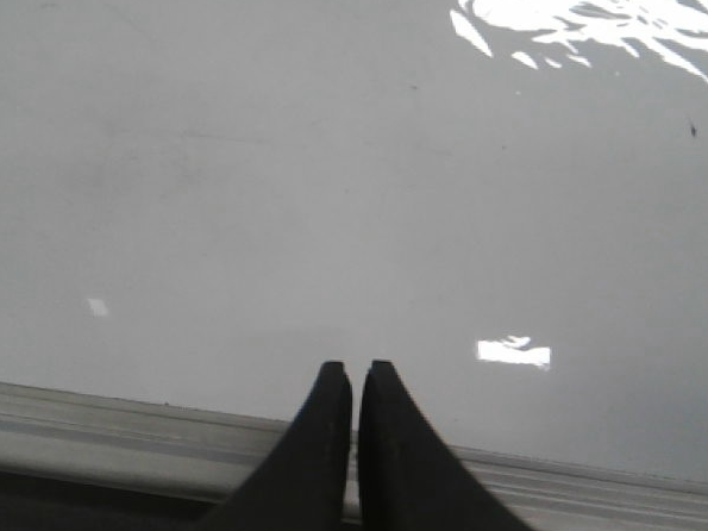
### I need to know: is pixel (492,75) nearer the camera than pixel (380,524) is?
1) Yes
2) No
2

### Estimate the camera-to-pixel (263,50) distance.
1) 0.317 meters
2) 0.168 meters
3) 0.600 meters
2

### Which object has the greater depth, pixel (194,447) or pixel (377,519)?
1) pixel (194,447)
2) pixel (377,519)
1

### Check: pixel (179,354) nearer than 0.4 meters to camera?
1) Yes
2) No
1

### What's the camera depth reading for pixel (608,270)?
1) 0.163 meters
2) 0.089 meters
1

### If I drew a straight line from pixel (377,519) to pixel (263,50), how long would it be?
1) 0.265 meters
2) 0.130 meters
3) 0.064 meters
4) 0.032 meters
2

